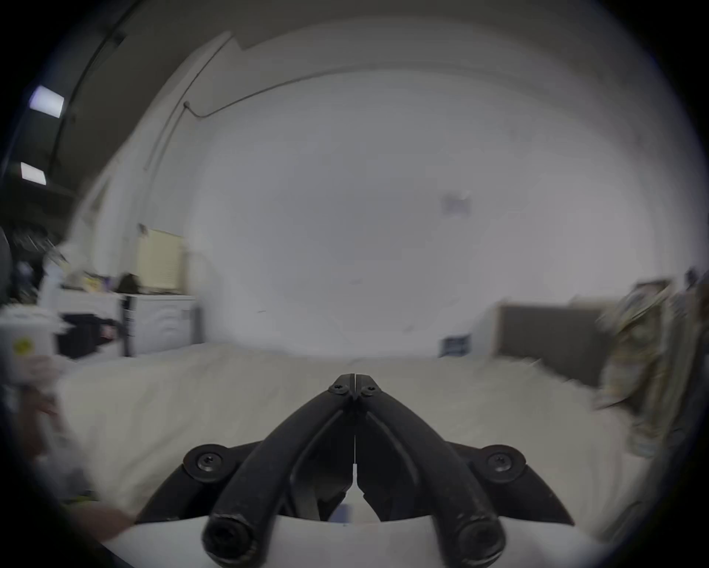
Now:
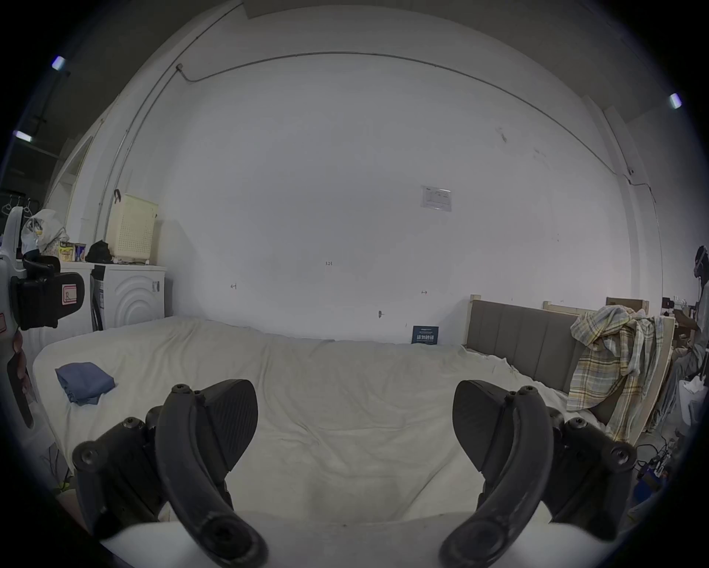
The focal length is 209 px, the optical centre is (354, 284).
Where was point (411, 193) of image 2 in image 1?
[427, 206]
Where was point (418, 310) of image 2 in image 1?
[446, 321]
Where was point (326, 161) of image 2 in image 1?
[341, 182]
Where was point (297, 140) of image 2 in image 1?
[310, 165]
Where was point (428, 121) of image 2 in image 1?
[433, 131]
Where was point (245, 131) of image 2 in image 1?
[259, 161]
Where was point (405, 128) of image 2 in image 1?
[413, 141]
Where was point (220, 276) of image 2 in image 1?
[247, 302]
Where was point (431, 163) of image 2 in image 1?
[442, 172]
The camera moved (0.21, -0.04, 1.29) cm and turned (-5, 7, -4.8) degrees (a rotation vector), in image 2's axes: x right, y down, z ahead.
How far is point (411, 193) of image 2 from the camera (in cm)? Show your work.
Same point in image 1: (427, 206)
Lens distortion: too large to triangulate
Estimated depth ≈ 126.0 cm
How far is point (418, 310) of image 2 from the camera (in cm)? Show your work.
Same point in image 1: (446, 321)
Lens distortion: small
Without the rotation = (446, 321) rotated by (5, -7, 4.8) degrees = (414, 307)
Parallax in x = 414 - 418 = -4 px, too small to triangulate
Estimated depth ≈ 126.3 cm
